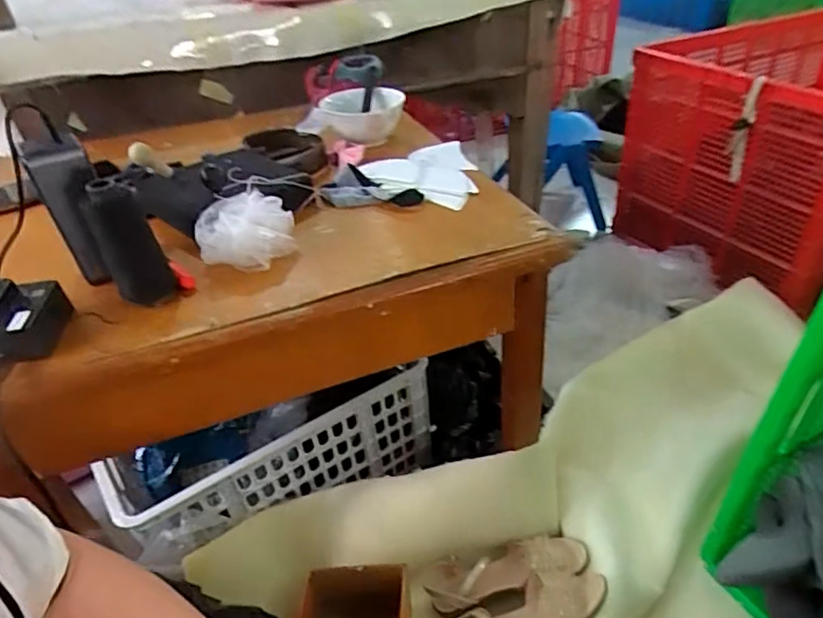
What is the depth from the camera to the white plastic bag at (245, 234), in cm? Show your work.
Edges: (194, 228), (294, 228)
Physical span across the line of sight ≈ 10.3 cm
Span in the image = 294 - 194 = 100 px
Focal length ≈ 550 px
Distance = focal length × physical span / span in the image = 550 × 10.3 / 100 = 56.6 cm
